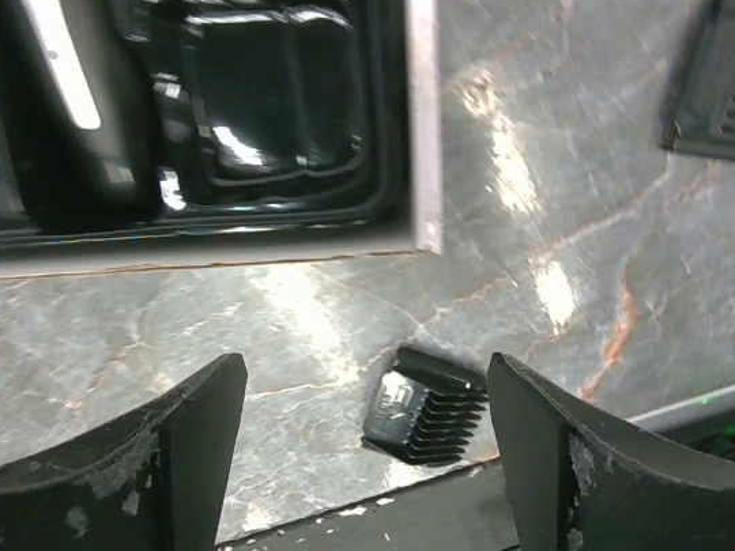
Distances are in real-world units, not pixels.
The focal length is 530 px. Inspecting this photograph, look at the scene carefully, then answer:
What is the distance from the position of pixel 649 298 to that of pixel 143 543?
0.643 feet

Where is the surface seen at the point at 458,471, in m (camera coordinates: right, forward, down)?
(0.042, 0.244, 0.091)

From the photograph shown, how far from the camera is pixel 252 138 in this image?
154 millimetres

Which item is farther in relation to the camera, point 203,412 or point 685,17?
point 685,17

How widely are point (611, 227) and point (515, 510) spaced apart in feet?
0.396

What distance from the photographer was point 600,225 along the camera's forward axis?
0.199 meters

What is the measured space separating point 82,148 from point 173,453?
10.8 cm

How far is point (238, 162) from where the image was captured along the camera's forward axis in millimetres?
154

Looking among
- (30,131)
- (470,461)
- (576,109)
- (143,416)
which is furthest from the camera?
(470,461)

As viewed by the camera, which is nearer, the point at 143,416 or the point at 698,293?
the point at 143,416

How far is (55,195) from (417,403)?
151 millimetres

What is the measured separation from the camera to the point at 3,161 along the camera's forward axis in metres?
0.154

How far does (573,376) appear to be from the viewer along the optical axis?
0.222m

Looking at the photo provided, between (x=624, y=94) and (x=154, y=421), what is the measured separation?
178 mm

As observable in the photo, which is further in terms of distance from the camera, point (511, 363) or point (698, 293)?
point (698, 293)

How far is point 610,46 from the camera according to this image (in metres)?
0.178

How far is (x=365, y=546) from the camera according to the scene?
0.262 metres

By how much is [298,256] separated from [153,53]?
7.0 centimetres

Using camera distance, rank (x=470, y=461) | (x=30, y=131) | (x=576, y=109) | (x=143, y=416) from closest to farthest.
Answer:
(x=143, y=416)
(x=30, y=131)
(x=576, y=109)
(x=470, y=461)

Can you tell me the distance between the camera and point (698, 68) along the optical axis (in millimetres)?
172

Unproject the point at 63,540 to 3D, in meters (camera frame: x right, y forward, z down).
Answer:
(-0.036, 0.061, 0.031)

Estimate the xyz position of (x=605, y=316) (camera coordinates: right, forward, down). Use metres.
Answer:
(0.095, 0.211, 0.016)

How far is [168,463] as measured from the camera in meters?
0.092
